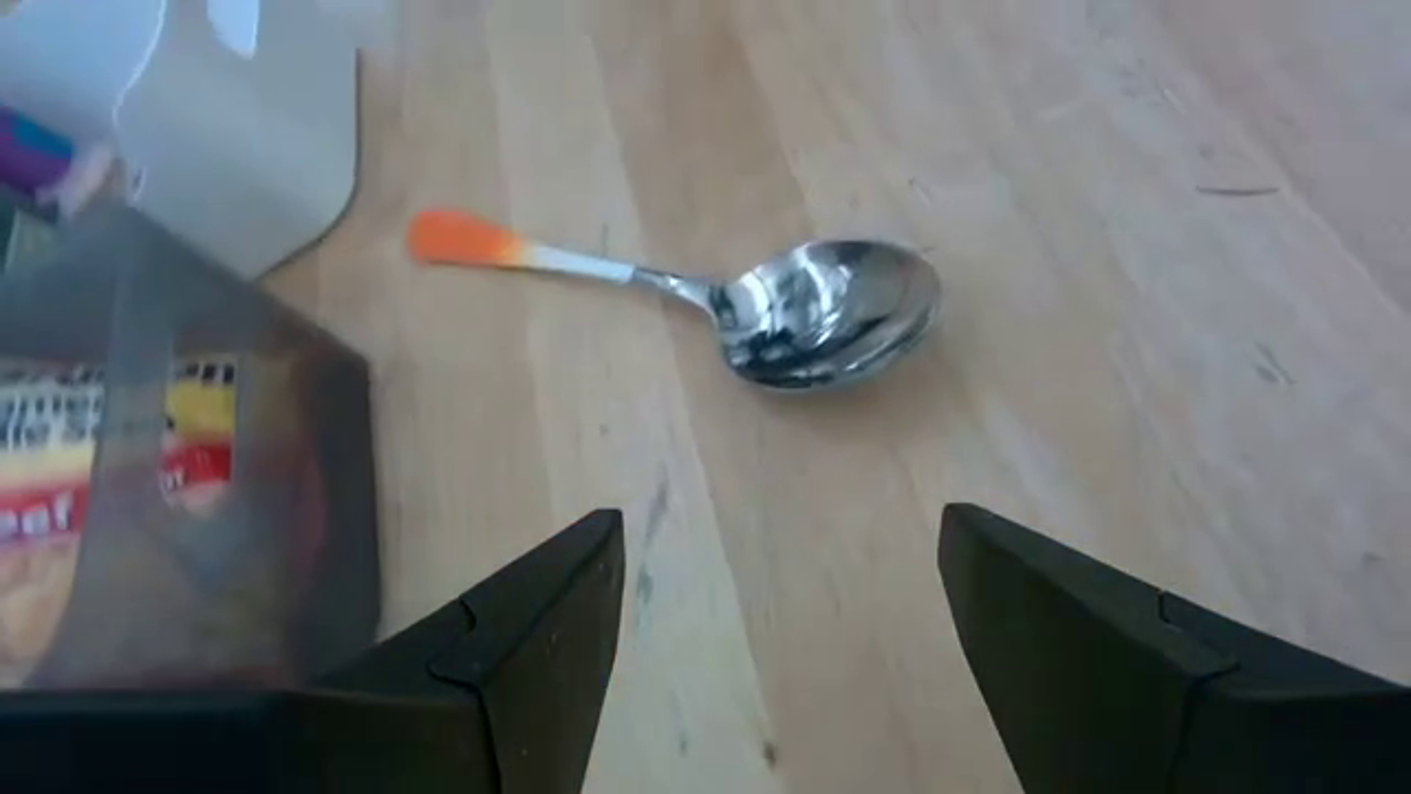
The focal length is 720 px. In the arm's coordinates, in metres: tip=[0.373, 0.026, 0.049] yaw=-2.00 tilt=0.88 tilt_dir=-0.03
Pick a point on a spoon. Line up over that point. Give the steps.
Spoon: pixel (770, 307)
Where the gripper would land: (864, 588)
Offset right in the picture ≈ -0.011 m
Offset up in the picture ≈ 0.062 m
Picture right, in the arm's axes = (cos(yaw), sin(yaw)) = (cos(-2.00), sin(-2.00)) = (-0.416, -0.909)
Picture up, in the arm's axes = (-sin(yaw), cos(yaw)) = (0.909, -0.416)
Move = offset right × picture right + offset up × picture up = -0.011 × (-0.416, -0.909) + 0.062 × (0.909, -0.416) = (0.061, -0.016) m
Goal = tip + move = (0.373, 0.026) + (0.061, -0.016) = (0.434, 0.010) m
Length of the move = √(0.061² + (-0.016)²) = 0.063 m
Lined up before moving (within 0.02 m)? 0.063 ≥ 0.02, so no
